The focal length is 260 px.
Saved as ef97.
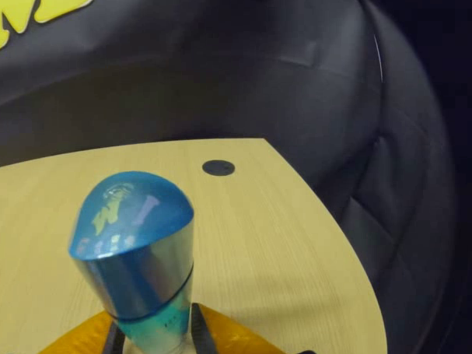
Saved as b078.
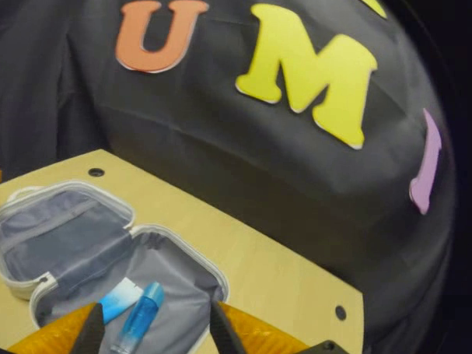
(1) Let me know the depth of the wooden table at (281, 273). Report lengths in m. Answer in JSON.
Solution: {"result_m": 0.539}
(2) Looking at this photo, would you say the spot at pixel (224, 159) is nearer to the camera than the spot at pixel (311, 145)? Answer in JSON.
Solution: {"result": false}
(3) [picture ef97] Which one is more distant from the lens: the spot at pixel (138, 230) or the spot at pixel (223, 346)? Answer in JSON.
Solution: {"result": "spot at pixel (223, 346)"}
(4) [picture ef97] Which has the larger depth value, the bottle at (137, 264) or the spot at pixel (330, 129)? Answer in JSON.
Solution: {"result": "spot at pixel (330, 129)"}
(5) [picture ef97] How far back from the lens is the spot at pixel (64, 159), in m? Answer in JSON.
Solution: {"result_m": 0.449}
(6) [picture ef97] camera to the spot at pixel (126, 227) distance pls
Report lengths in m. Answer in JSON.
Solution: {"result_m": 0.061}
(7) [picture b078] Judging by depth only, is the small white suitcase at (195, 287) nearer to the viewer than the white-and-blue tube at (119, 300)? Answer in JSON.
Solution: {"result": false}
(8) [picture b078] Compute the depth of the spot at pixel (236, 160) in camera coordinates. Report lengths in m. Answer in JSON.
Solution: {"result_m": 0.661}
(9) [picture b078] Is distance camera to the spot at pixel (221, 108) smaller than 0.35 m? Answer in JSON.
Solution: {"result": false}
